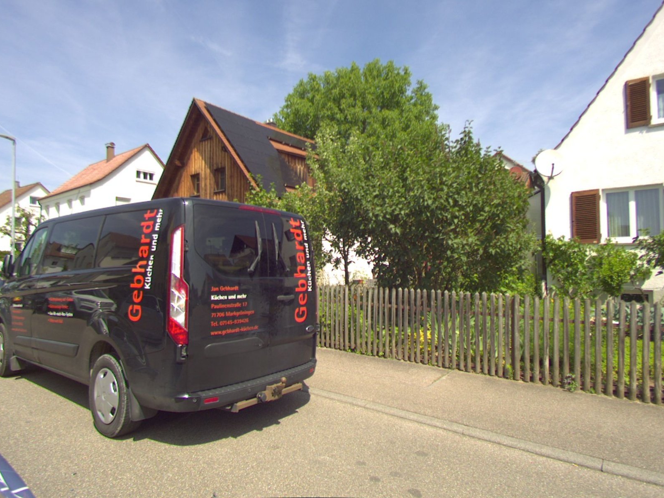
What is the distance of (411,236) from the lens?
248 inches

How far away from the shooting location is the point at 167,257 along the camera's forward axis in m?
3.03

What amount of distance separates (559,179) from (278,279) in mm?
10851

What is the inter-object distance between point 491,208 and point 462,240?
0.73m

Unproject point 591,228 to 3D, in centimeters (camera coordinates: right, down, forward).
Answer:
(693, -54, 1138)

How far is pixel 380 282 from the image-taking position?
7434 mm

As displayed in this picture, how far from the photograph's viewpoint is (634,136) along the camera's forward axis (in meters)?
10.9

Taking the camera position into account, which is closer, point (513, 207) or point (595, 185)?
point (513, 207)

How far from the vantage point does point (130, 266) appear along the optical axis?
320 centimetres

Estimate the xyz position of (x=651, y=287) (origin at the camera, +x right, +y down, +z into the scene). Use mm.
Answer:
(7918, 940, 10625)

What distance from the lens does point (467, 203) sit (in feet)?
20.2

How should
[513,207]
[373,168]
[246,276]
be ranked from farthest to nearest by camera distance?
1. [373,168]
2. [513,207]
3. [246,276]

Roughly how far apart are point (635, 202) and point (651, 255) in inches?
54.9

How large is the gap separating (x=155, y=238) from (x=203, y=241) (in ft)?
1.22

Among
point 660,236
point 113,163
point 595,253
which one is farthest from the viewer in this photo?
point 113,163

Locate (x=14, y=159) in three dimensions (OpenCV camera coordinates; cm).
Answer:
(-1273, -346, 1604)

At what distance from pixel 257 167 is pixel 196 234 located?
16.7 meters

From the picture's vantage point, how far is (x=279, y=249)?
144 inches

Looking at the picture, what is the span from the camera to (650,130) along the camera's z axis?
10.7m

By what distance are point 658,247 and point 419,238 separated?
6.88 meters

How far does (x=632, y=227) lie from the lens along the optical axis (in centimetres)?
1114

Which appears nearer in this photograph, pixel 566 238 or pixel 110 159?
pixel 566 238

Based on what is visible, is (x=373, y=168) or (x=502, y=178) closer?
(x=502, y=178)
